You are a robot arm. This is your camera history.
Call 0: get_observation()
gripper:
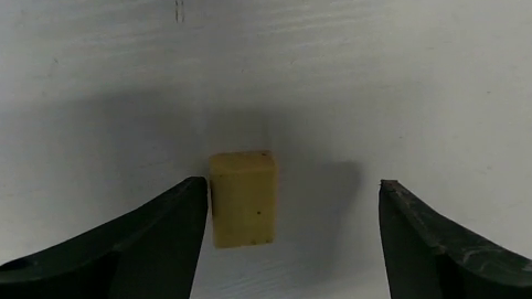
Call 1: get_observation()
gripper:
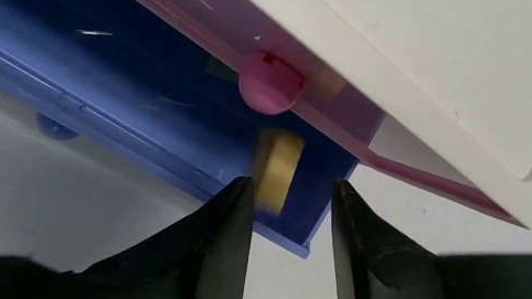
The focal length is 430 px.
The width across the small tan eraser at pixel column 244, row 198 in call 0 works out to 2.2 centimetres.
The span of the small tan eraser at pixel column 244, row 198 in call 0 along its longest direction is 3.4 centimetres.
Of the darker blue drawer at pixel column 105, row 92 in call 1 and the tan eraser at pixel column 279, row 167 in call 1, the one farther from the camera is the darker blue drawer.
